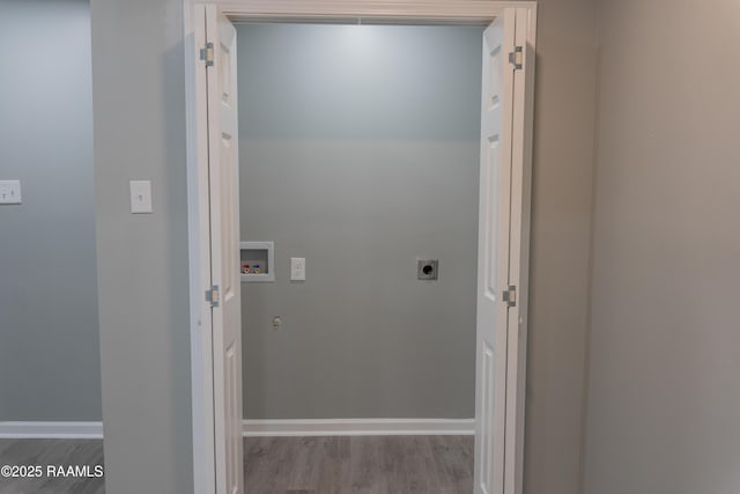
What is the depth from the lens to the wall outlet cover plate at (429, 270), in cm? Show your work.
Opposite edges: (417, 270), (438, 270)
Physical size parallel to the image plane: about 12.8 cm
Size in the image = 438 - 417 = 21 px
Focal length: about 530 px
Distance from the camera = focal length * physical size / size in the image = 530 * 12.8 / 21 = 323.0 cm
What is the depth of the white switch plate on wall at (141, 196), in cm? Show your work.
Opposite edges: (140, 180), (141, 213)
Physical size parallel to the image plane: about 13.3 cm
Size in the image = sqrt((141 - 140)^2 + (213 - 180)^2) = 33 px
Distance from the camera = focal length * physical size / size in the image = 530 * 13.3 / 33 = 213.6 cm
